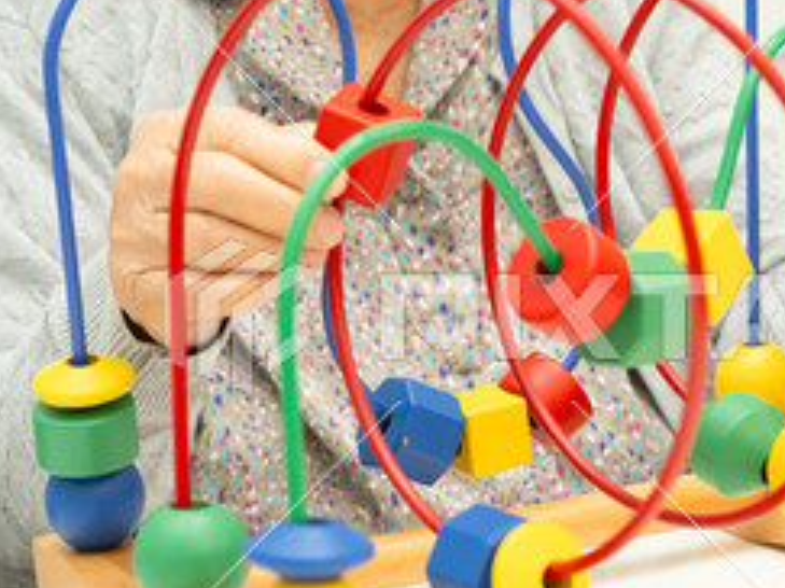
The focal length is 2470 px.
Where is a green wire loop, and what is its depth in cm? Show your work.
Pixel: (298, 253)
Endpoints: (289, 515), (453, 130)
Span in pixels = sqrt((453 - 289)^2 + (515 - 130)^2) = 418 px
Physical span ≈ 15.0 cm
Depth = focal length * physical span / span in pixels = 2470 * 15.0 / 418 = 88.6 cm
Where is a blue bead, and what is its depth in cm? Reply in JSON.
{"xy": [470, 567], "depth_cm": 94.6}
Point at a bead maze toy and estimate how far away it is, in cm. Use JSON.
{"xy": [608, 311], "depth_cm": 95.6}
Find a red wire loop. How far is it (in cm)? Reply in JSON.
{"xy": [673, 182], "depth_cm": 86.9}
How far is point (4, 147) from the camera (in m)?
1.40
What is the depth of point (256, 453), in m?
1.35
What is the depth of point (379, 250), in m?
1.38
